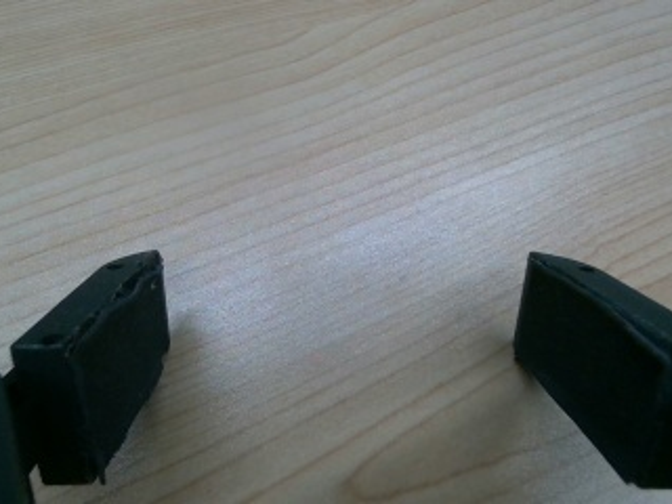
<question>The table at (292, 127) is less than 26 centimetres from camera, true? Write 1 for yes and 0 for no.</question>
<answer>1</answer>
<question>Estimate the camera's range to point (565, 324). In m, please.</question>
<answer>0.078 metres</answer>
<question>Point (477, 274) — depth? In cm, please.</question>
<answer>11.4 centimetres</answer>
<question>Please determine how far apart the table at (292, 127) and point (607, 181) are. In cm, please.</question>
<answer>8.8 centimetres</answer>
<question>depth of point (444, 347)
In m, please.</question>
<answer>0.104 metres</answer>
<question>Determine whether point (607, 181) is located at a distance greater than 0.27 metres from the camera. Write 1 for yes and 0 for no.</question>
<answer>0</answer>
